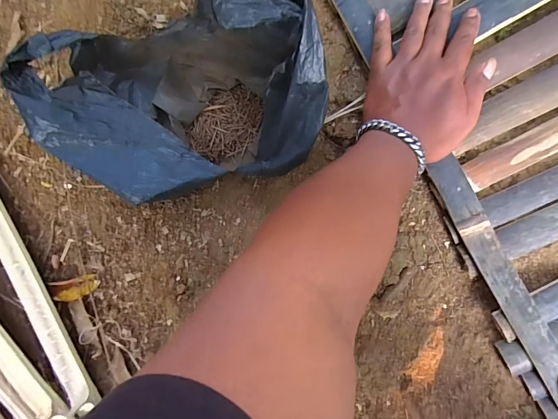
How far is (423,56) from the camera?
32.5 cm

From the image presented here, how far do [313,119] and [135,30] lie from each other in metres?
0.262

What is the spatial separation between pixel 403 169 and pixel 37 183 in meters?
0.459

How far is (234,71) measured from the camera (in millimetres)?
364

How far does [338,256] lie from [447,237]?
258mm

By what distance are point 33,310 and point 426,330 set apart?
0.494 metres

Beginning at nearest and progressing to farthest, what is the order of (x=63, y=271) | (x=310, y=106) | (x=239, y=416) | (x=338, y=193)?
(x=239, y=416)
(x=338, y=193)
(x=310, y=106)
(x=63, y=271)

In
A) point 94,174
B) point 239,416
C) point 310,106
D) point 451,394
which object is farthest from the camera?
point 451,394

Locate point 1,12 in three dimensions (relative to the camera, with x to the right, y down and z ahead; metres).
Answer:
(-0.352, -0.251, 0.424)

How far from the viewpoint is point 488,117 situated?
1.177ft

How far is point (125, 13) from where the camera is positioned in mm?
398

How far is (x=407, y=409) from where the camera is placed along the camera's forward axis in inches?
16.83

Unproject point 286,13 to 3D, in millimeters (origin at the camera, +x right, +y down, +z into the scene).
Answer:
(6, -145, 246)

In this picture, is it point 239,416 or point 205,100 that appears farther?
point 205,100

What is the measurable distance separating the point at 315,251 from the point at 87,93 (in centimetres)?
30.5

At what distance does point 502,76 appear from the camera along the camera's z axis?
0.350 metres

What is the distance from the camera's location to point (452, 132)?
316mm

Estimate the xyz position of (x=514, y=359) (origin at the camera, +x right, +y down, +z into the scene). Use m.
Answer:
(0.260, 0.164, 0.385)

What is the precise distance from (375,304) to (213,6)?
0.354 meters

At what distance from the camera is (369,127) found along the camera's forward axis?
0.336m

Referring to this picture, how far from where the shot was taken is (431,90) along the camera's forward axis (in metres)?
0.313

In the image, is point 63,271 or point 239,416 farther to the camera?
point 63,271

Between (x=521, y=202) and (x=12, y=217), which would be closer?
(x=521, y=202)
